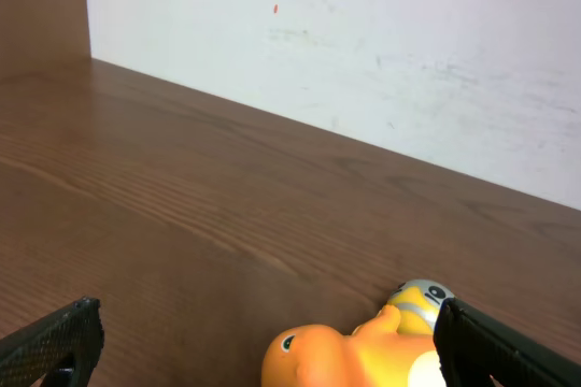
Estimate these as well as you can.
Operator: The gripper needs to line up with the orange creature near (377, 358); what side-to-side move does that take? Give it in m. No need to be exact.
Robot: 0.07m right.
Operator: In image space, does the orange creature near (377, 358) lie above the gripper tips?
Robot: No.
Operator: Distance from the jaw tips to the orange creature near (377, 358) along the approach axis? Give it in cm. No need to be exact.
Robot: 7cm.
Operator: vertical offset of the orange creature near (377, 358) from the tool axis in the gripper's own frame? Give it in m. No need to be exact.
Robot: 0.11m down.
